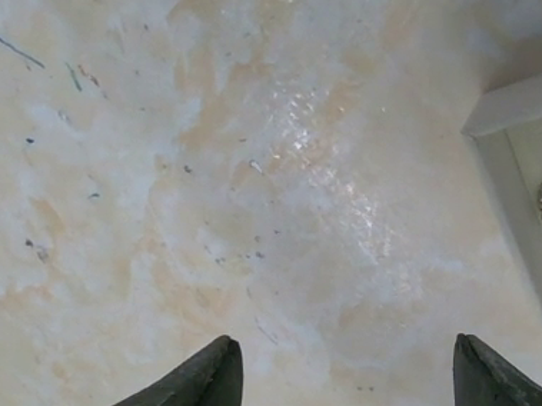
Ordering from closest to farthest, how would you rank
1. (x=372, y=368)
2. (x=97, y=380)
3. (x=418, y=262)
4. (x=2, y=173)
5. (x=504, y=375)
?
1. (x=504, y=375)
2. (x=418, y=262)
3. (x=372, y=368)
4. (x=2, y=173)
5. (x=97, y=380)

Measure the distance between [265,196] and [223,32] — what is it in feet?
0.195

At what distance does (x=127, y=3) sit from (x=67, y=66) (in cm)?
4.1

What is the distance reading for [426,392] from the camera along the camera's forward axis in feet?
0.804

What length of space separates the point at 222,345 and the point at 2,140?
19.3cm

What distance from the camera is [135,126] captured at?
24.8 centimetres

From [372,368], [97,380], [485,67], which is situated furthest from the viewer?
[97,380]

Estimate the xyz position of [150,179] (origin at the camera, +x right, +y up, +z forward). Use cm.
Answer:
(-4.6, 0.9, 25.7)

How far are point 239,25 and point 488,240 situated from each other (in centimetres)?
10.7

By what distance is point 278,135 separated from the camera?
21.9cm

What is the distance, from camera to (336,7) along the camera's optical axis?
0.617 feet

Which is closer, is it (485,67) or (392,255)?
(485,67)

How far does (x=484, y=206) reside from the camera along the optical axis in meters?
0.195

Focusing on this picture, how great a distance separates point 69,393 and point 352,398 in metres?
0.187

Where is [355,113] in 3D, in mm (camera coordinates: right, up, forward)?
(28, 29, 201)

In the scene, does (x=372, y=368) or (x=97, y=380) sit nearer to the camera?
(x=372, y=368)

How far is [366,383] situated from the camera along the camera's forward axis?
258mm

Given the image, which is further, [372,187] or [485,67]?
[372,187]

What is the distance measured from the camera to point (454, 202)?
0.199 meters

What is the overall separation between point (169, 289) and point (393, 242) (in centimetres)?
11.4

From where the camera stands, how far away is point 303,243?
0.237 metres

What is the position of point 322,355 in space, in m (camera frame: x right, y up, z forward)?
(0.023, -0.066, 0.262)

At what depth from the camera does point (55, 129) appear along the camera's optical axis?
10.55 inches
